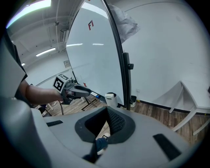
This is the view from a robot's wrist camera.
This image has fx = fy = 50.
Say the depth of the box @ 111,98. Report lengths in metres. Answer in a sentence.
The camera sees the box @ 111,98 at a depth of 0.286 m.
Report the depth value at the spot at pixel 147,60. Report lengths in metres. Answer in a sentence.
The spot at pixel 147,60 is at a depth of 0.675 m.
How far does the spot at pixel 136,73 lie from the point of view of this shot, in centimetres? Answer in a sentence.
Measured from the camera, the spot at pixel 136,73 is 91.7 cm away.
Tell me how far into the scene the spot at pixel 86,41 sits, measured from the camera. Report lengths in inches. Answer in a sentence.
The spot at pixel 86,41 appears at a camera distance of 11.3 in.
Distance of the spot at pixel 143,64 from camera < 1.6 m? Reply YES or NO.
YES
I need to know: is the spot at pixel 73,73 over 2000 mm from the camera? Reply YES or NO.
NO
